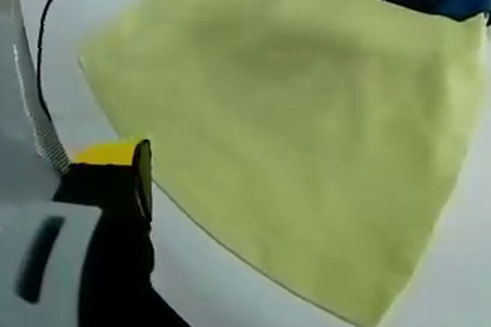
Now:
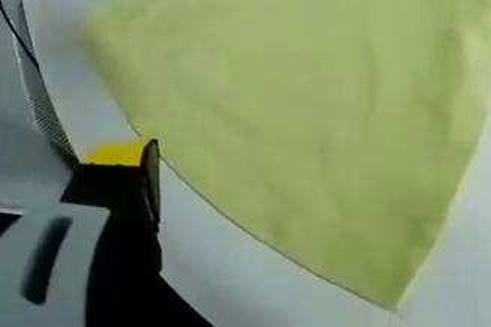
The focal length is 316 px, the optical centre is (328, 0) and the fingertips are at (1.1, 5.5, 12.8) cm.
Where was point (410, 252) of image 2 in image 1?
[391, 279]
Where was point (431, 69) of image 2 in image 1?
[416, 106]
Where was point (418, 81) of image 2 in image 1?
[403, 118]
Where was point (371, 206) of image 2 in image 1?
[354, 235]
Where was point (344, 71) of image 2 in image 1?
[331, 108]
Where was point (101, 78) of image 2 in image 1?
[99, 103]
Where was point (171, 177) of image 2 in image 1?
[163, 199]
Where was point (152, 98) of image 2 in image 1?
[147, 123]
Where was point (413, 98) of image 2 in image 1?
[398, 133]
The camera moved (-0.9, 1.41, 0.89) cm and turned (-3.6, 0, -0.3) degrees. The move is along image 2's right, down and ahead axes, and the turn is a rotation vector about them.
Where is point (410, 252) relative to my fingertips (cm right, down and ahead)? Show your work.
Same point in image 1: (391, 279)
Lens distortion: too large to triangulate
Depth by eye ≈ 11.9 cm
Right of the camera ≈ 4.2 cm
Down from the camera ≈ 12.9 cm
Offset = (right, down, depth) - fingertips = (4.2, 12.9, 11.9) - (1.1, 5.5, 12.8) = (3.1, 7.4, -0.9) cm
Between the fingers? no
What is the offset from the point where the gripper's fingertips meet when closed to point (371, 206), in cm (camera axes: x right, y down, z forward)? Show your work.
Same point in image 1: (354, 235)
Lens distortion: too large to triangulate
Depth by eye ≈ 14.1 cm
Right of the camera ≈ 2.3 cm
Down from the camera ≈ 10.9 cm
Offset = (right, down, depth) - fingertips = (2.3, 10.9, 14.1) - (1.1, 5.5, 12.8) = (1.2, 5.4, 1.3) cm
Between the fingers? no
